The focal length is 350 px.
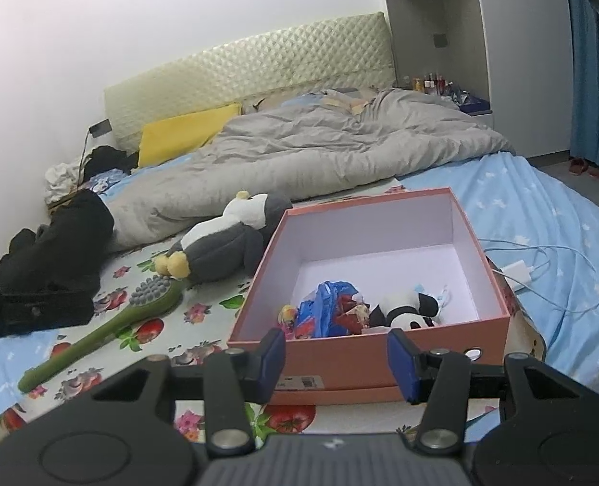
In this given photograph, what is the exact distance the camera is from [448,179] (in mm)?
862

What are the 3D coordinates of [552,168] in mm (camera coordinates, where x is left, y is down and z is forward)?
(-1675, -518, 1917)

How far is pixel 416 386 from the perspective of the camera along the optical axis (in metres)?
0.088

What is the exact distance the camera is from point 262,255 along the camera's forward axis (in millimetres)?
727

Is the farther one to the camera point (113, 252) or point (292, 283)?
point (113, 252)

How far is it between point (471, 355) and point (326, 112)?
113.8 cm

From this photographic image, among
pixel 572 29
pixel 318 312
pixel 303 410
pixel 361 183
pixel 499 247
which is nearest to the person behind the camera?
pixel 303 410

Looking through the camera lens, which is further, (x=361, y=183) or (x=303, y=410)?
(x=361, y=183)

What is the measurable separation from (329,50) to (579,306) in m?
1.973

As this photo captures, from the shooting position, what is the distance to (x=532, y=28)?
4.846 feet

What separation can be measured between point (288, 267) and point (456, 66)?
2.039 meters

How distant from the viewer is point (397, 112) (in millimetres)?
1240

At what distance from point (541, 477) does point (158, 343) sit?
0.659 metres

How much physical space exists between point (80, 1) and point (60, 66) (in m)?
0.461

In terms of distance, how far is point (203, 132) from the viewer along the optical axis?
1861 mm

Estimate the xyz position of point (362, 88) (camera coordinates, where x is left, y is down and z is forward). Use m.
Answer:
(-0.358, -0.918, 1.952)

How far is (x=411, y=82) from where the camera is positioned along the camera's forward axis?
79.93 inches

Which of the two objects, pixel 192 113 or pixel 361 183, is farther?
pixel 192 113

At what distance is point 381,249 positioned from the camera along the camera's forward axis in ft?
2.191

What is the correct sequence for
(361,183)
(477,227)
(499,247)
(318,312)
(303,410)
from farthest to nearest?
(361,183)
(477,227)
(499,247)
(318,312)
(303,410)

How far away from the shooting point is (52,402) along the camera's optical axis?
508 millimetres

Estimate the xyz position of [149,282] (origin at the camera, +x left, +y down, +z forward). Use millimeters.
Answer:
(314, 79, 694)

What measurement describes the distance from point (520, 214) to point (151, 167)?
179.8 cm
